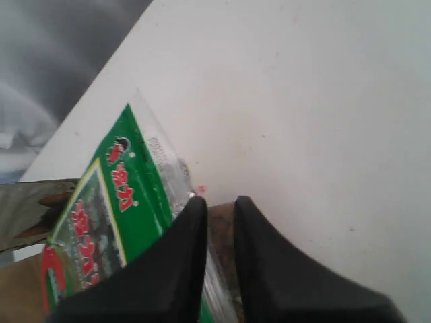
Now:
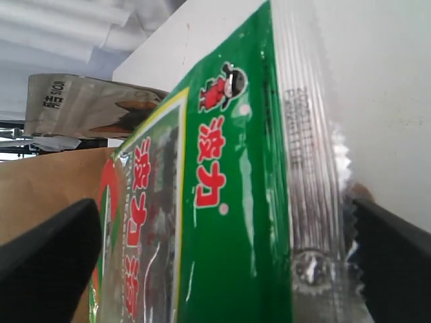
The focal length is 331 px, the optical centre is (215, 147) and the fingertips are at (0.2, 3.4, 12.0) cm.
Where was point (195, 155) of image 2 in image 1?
[113, 187]
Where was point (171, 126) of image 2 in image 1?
[93, 187]
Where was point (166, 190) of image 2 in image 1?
[102, 221]
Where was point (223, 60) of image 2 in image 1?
[114, 135]
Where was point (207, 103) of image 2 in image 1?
[111, 159]
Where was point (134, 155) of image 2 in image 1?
[71, 218]
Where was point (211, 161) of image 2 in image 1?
[123, 185]
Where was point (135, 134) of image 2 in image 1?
[67, 207]
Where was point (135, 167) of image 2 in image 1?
[74, 226]
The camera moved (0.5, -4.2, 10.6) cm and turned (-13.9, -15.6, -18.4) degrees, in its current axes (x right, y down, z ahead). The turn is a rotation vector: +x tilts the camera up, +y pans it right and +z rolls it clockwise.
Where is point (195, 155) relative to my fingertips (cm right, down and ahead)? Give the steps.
Match in image 1: (113, 187)
Lens distortion: small
Corrected for the turn = (113, 187) rotated by (13.9, 15.6, 18.4) degrees = (210, 88)
Disparity in y = 88 - 155 = -67 px
Pixels from centre = 88 - 147 = -59 px
Depth = (focal length * move down - pixels from centre * move ahead) / disparity = (331 * (-4.2) - (-59) * 10.6) / (-67) = (-1390.2 - (-625.4)) / (-67) = -764.8 / (-67) = 11.4 cm
Right of the camera = (x - centre x) * depth / focal length = (195 - 215) * 11.4 / 331 = -0.7 cm
Down from the camera = (y - centre y) * depth / focal length = (155 - 147) * 11.4 / 331 = 0.3 cm
Offset = (right, down, depth) - fingertips = (-0.7, 0.3, 11.4) - (0.2, 3.4, 12.0) = (-0.9, -3.1, -0.6) cm
Between the fingers? no
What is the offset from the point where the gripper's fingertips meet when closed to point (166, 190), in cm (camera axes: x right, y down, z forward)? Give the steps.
Match in image 1: (102, 221)
Lens distortion: small
Corrected for the turn = (102, 221) rotated by (13.9, 15.6, 18.4) degrees = (192, 116)
Disparity in y = 116 - 190 = -74 px
Pixels from centre = 116 - 147 = -31 px
Depth = (focal length * move down - pixels from centre * move ahead) / disparity = (331 * (-4.2) - (-31) * 10.6) / (-74) = (-1390.2 - (-328.6)) / (-74) = -1061.6 / (-74) = 14.3 cm
Right of the camera = (x - centre x) * depth / focal length = (166 - 215) * 14.3 / 331 = -2.1 cm
Down from the camera = (y - centre y) * depth / focal length = (190 - 147) * 14.3 / 331 = 1.9 cm
Offset = (right, down, depth) - fingertips = (-2.1, 1.9, 14.3) - (0.2, 3.4, 12.0) = (-2.3, -1.5, 2.3) cm
Between the fingers? no
